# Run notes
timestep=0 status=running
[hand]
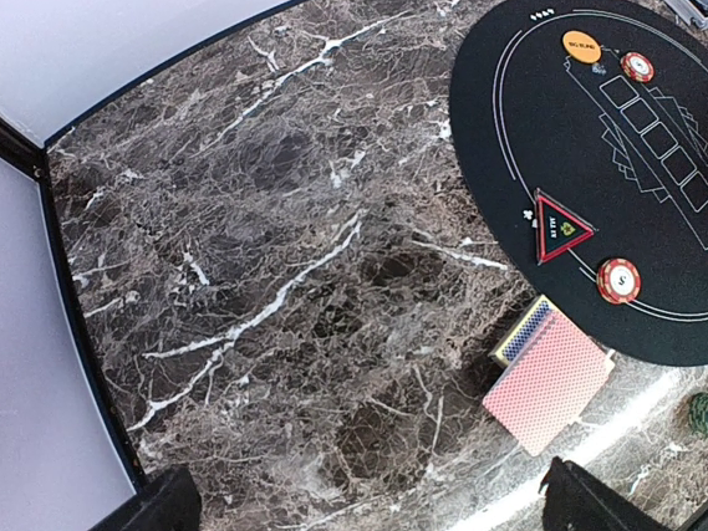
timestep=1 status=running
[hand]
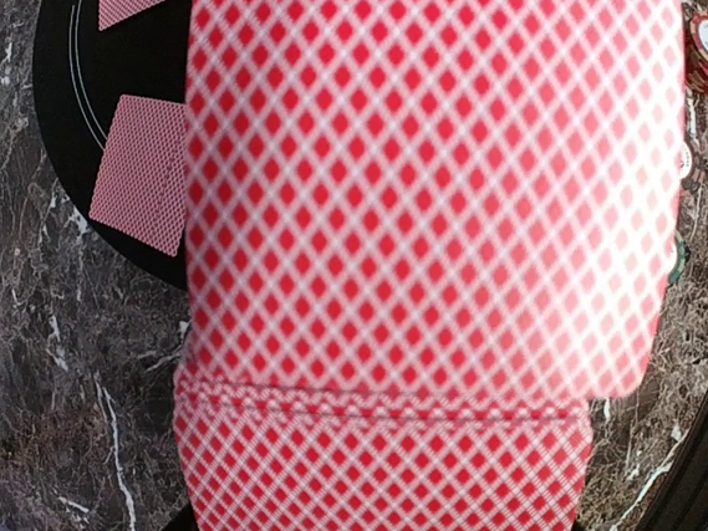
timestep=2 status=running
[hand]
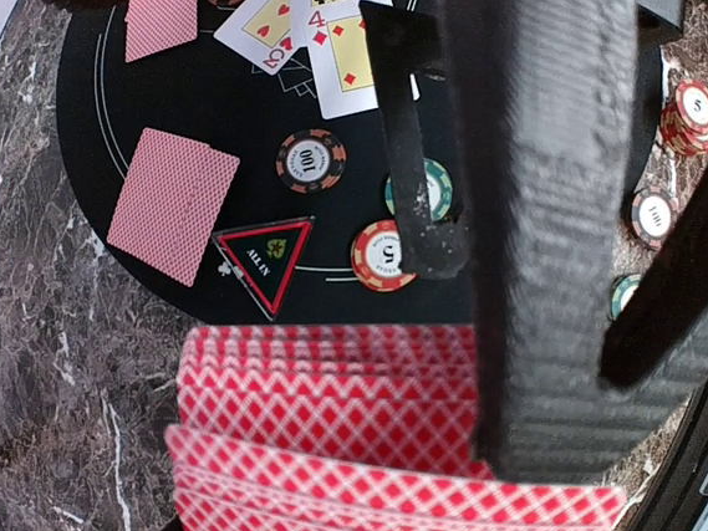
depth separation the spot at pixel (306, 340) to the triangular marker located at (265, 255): 19.7 cm
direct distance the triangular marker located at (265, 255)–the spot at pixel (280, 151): 6.6 cm
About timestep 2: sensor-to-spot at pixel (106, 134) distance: 27.7 cm
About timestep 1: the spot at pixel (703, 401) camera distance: 21.9 cm
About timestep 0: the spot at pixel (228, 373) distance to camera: 34.1 cm
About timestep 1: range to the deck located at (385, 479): 5.3 cm
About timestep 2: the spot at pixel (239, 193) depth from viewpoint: 26.7 cm
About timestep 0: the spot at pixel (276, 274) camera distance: 36.0 cm
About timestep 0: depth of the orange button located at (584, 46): 40.5 cm
